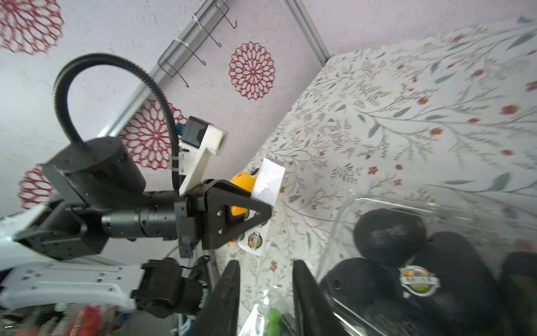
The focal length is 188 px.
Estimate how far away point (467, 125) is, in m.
0.274
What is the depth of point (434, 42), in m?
0.394
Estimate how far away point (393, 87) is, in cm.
40.6
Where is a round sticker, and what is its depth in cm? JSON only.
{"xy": [419, 281], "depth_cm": 15.6}
